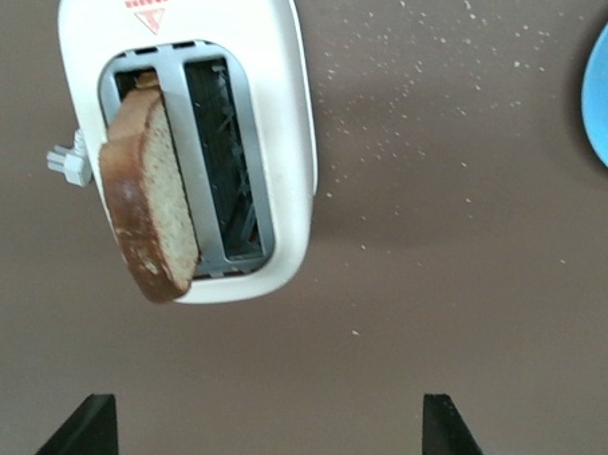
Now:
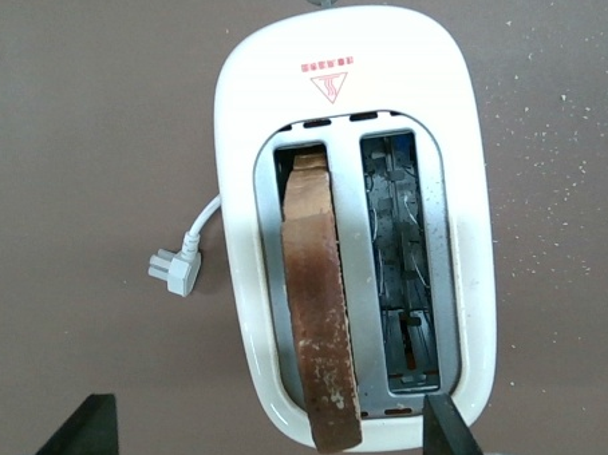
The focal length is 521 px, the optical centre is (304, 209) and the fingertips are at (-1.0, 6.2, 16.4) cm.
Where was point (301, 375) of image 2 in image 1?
[123, 252]
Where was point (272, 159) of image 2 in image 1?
[114, 81]
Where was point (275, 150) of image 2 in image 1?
[115, 73]
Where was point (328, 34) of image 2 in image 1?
out of view
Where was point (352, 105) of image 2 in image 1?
[172, 35]
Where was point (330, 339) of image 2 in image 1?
[137, 227]
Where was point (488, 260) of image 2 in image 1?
[294, 158]
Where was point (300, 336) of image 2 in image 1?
[116, 226]
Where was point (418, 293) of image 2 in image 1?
[244, 184]
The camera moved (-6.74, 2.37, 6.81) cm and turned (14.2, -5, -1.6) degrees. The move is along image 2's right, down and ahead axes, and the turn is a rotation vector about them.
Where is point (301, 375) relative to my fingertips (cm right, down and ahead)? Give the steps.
Match in image 1: (123, 252)
Lens distortion: small
With the camera's turn undone = (123, 252) rotated by (-14.2, 5, 1.6) degrees = (162, 380)
Shift in x = 162 − 301 = -139 px
Pixels from centre = 162 − 304 = -142 px
Depth = (focal length × move right − pixels from centre × move ahead) ÷ shift = (521 × (-6.74) − (-142) × 6.81) ÷ (-139) = (-3511.54 − (-967.02)) ÷ (-139) = -2544.52 ÷ (-139) = 18.3 cm
Right of the camera = (x − centre x) × depth ÷ focal length = (301 − 304) × 18.3 ÷ 521 = -0.1 cm
Down from the camera = (y − centre y) × depth ÷ focal length = (375 − 209) × 18.3 ÷ 521 = 5.8 cm
From the fingertips = (right, down, depth) − fingertips = (-0.1, 5.8, 18.3) − (-1.0, 6.2, 16.4) = (0.9, -0.4, 1.9) cm
Would closing now pinch that exact spot? no
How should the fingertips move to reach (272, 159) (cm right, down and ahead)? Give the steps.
Match in image 1: (114, 81)
Lens distortion: small
With the camera's turn undone = (114, 81) rotated by (-14.2, 5, 1.6) degrees = (171, 210)
Shift in x = 171 − 272 = -101 px
Pixels from centre = 171 − 304 = -133 px
Depth = (focal length × move right − pixels from centre × move ahead) ÷ shift = (521 × (-6.74) − (-133) × 6.81) ÷ (-101) = (-3511.54 − (-905.73)) ÷ (-101) = -2605.81 ÷ (-101) = 25.8 cm
Right of the camera = (x − centre x) × depth ÷ focal length = (272 − 304) × 25.8 ÷ 521 = -1.6 cm
Down from the camera = (y − centre y) × depth ÷ focal length = (159 − 209) × 25.8 ÷ 521 = -2.5 cm
From the fingertips = (right, down, depth) − fingertips = (-1.6, -2.5, 25.8) − (-1.0, 6.2, 16.4) = (-0.6, -8.7, 9.4) cm
Would closing now pinch that exact spot? no
